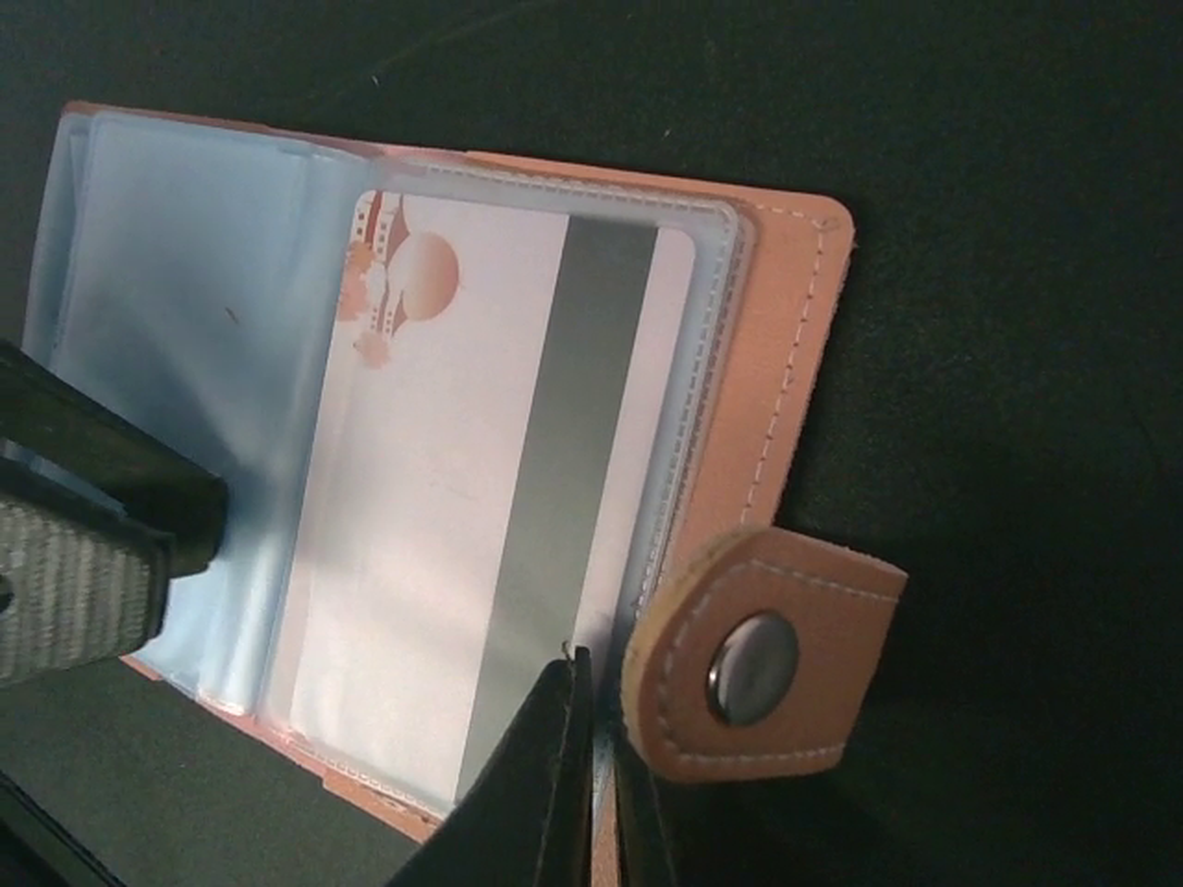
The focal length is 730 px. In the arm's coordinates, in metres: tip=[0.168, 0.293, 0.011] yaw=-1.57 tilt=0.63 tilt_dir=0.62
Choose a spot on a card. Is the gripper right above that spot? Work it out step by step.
Card: at (503, 346)
Where the gripper would land: (605, 697)
Offset right in the picture ≈ -0.016 m
Offset up in the picture ≈ 0.048 m
Picture right, in the arm's axes = (cos(yaw), sin(yaw)) = (cos(-1.57), sin(-1.57)) = (0.001, -1.000)
Picture up, in the arm's axes = (-sin(yaw), cos(yaw)) = (1.000, 0.001)
Move = offset right × picture right + offset up × picture up = -0.016 × (0.001, -1.000) + 0.048 × (1.000, 0.001) = (0.048, 0.016) m
Target = tip + move = (0.168, 0.293) + (0.048, 0.016) = (0.216, 0.309) m
Length of the move = √(0.048² + 0.016²) = 0.051 m
Lined up (within 0.02 m)? 0.051 ≥ 0.02, so no
